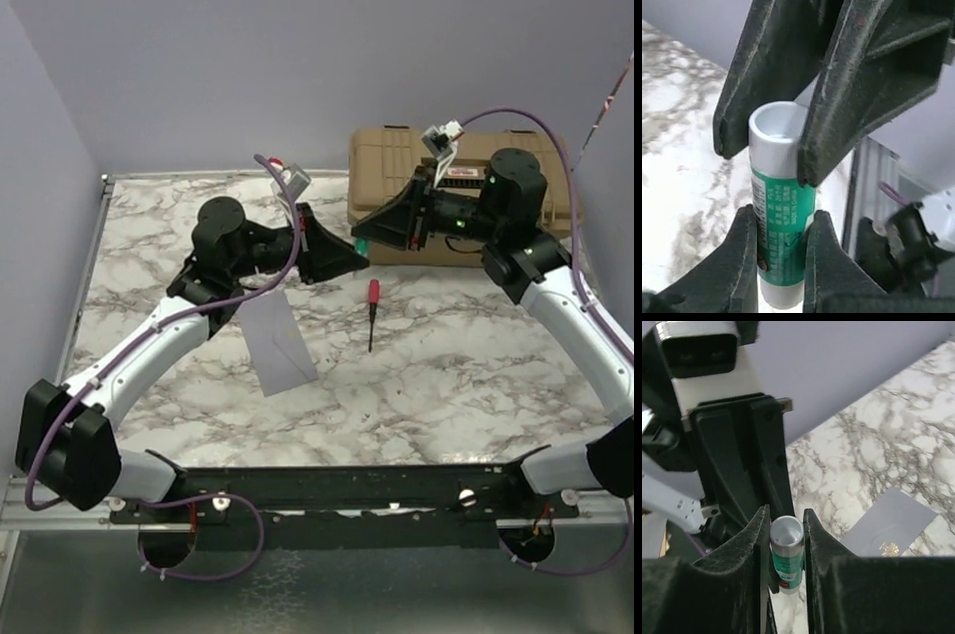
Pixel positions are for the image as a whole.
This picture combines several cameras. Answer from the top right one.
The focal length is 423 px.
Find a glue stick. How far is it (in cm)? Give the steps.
Position in the image: (780, 194)
Opposite edges: (753, 207), (814, 202)
Apparent span = √((814 − 753)² + (207 − 202)²) = 61 px
Physical span ≈ 1.8 cm
Distance = focal length × physical span ÷ apparent span = 423 × 1.8 ÷ 61 = 12.5 cm
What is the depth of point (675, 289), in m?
0.081
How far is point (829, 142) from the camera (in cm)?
10.8
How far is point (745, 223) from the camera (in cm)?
12.7
